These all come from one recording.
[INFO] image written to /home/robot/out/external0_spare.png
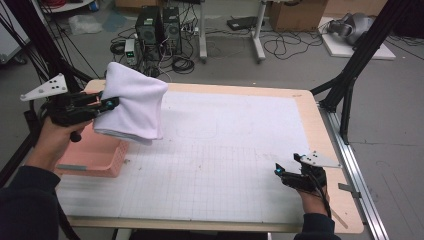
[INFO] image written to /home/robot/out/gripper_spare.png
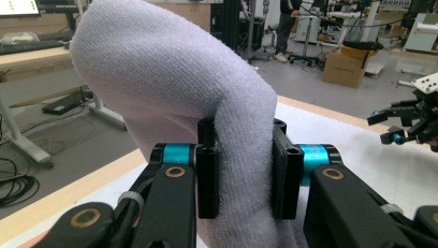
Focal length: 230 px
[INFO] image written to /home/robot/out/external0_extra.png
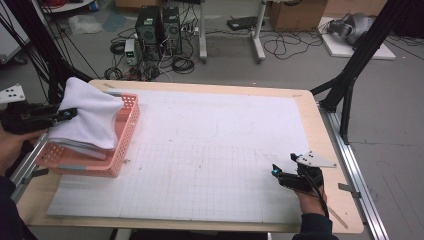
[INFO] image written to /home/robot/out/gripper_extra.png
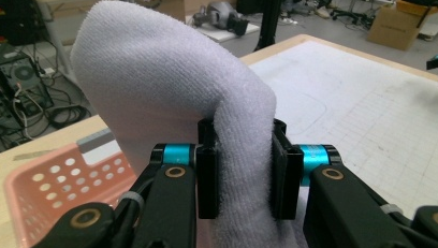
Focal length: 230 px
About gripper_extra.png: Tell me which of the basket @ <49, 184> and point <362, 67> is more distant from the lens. point <362, 67>
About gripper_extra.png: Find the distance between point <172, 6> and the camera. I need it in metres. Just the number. 2.34
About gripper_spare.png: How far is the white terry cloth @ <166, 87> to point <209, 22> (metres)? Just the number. 3.57
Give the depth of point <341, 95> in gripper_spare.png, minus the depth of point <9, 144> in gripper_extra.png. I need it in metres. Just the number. 1.37
